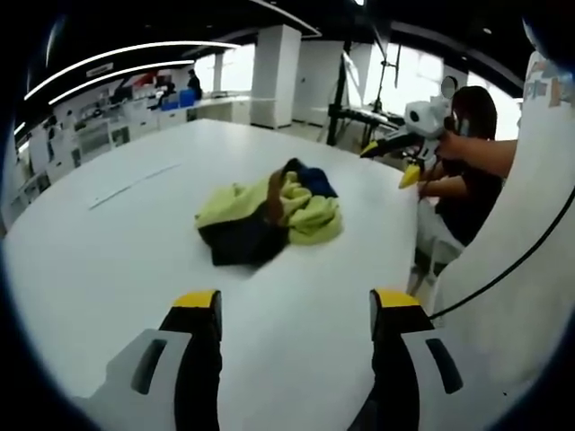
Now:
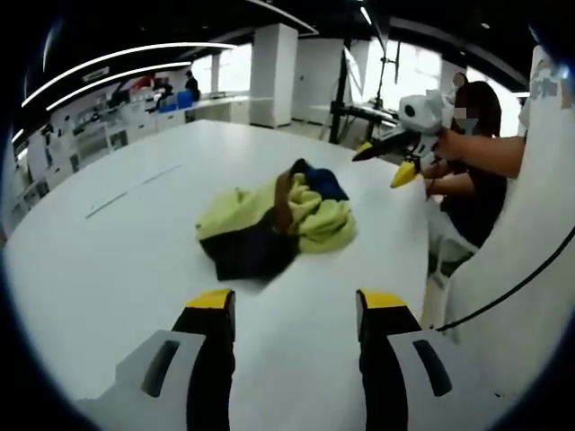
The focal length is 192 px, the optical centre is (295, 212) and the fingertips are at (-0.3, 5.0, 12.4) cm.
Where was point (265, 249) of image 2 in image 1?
[258, 238]
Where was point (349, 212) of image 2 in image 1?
[337, 208]
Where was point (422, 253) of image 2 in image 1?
[408, 248]
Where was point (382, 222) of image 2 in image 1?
[369, 218]
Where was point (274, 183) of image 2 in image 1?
[268, 180]
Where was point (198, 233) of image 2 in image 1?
[196, 222]
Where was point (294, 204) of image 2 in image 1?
[285, 199]
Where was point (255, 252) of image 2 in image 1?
[248, 240]
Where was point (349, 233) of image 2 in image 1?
[336, 227]
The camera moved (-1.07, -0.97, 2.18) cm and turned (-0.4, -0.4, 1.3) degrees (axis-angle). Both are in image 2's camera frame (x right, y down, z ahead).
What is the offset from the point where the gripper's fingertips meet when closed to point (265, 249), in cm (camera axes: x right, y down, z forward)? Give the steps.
Same point in image 1: (258, 238)
Lens distortion: small
With the camera's turn undone = (258, 238) rotated by (0.4, 0.4, -1.3) degrees = (260, 237)
Shift in y = 237 - 249 = -12 px
Pixels from centre = 237 - 212 = 25 px
Depth = (focal length * move down - pixels from centre * move ahead) / shift = (192 * (-0.97) - 25 * 2.18) / (-12) = (-186.24 - 54.5) / (-12) = -240.74 / (-12) = 20.1 cm
Right of the camera = (x - centre x) * depth / focal length = (265 - 295) * 20.1 / 192 = -3.1 cm
Down from the camera = (y - centre y) * depth / focal length = (249 - 212) * 20.1 / 192 = 3.9 cm
Offset = (right, down, depth) - fingertips = (-3.1, 3.9, 20.1) - (-0.3, 5.0, 12.4) = (-2.8, -1.1, 7.7) cm
Between the fingers? no
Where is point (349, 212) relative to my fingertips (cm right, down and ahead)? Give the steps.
Same point in image 1: (337, 208)
Lens distortion: too large to triangulate
Estimated depth ~ 27.1 cm
Right of the camera ~ 7.9 cm
Down from the camera ~ -0.1 cm
Offset = (right, down, depth) - fingertips = (7.9, -0.1, 27.1) - (-0.3, 5.0, 12.4) = (8.2, -5.1, 14.7) cm
Between the fingers? no
